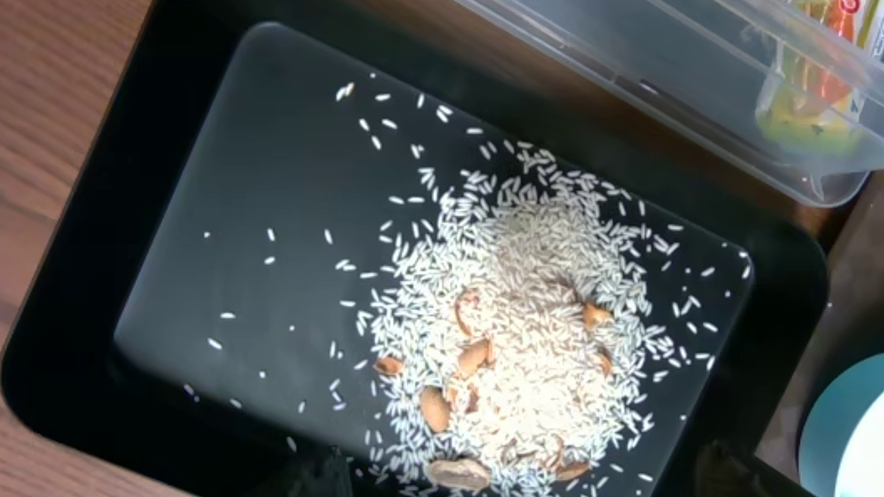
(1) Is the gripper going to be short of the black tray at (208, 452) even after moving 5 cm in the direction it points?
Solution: yes
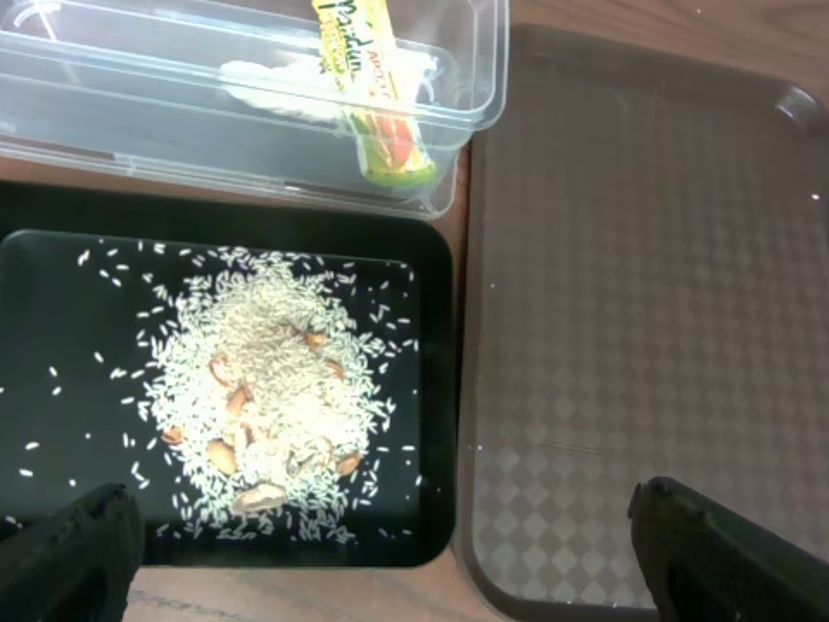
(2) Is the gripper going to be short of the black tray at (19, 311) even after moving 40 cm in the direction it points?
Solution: no
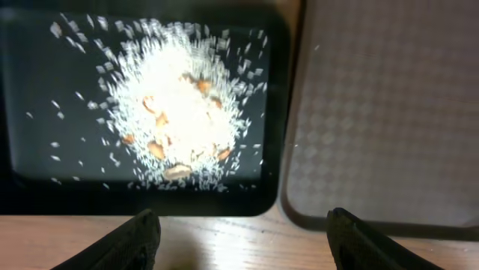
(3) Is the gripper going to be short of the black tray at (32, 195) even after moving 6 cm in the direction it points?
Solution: yes
